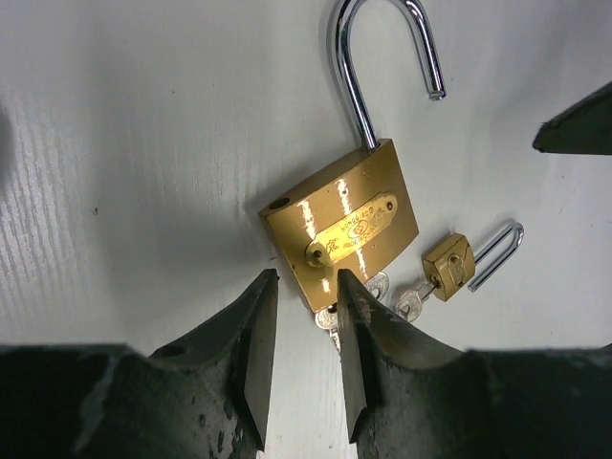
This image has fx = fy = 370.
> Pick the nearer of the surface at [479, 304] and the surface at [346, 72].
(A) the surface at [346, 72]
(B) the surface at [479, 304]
(A)
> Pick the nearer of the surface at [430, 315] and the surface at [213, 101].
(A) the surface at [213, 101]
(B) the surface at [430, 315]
(A)
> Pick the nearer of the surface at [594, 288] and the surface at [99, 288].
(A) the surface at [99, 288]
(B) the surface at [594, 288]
(A)
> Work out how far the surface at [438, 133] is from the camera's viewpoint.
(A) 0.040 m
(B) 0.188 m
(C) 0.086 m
(B)
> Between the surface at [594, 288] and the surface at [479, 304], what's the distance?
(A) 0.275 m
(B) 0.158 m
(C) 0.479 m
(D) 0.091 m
(B)
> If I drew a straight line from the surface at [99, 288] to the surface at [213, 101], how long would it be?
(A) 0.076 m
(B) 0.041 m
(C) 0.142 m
(A)
